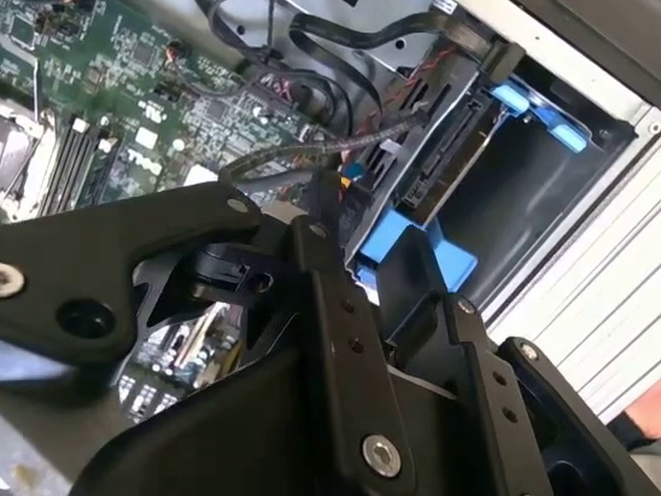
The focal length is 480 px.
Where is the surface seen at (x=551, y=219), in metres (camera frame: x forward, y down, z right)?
(0.218, -0.014, 0.103)

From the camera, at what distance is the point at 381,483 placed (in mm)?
63

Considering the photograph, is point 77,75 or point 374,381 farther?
point 77,75

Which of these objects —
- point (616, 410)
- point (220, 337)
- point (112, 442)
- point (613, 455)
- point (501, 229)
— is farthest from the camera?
point (616, 410)

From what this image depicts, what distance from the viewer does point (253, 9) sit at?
0.321 m

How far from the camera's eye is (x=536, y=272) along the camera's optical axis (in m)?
0.217

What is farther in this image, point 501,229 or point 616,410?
point 616,410

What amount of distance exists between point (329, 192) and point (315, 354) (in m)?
0.074

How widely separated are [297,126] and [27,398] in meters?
0.296

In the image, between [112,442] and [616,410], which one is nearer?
[112,442]

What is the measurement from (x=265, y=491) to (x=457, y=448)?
0.124 ft

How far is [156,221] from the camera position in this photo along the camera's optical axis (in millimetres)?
93

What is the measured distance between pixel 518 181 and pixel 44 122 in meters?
0.331

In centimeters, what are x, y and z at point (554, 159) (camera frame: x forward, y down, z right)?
(24.2, -4.6, 11.6)

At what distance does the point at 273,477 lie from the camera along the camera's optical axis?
66 millimetres

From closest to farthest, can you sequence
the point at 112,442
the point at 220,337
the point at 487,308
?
the point at 112,442
the point at 487,308
the point at 220,337

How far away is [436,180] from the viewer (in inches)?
8.57

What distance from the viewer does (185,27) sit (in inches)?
12.97

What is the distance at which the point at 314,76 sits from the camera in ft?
1.056

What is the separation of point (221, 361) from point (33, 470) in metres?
0.385

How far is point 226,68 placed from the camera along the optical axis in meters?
0.329

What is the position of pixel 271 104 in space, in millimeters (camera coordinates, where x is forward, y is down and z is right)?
(332, -100, -40)

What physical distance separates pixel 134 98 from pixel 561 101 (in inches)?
11.10
